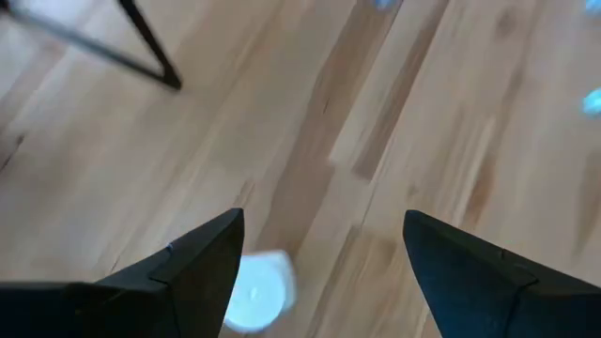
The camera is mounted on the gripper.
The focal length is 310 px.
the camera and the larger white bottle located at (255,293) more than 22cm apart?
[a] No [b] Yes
a
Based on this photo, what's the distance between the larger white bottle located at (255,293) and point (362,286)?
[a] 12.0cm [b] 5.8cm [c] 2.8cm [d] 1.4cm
a
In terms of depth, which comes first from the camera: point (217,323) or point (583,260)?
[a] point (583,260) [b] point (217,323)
b
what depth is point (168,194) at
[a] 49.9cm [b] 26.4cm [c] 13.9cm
b
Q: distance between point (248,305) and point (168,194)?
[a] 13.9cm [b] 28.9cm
a
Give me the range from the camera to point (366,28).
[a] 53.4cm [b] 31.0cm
b
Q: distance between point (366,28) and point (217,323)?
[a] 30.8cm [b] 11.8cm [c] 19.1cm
a
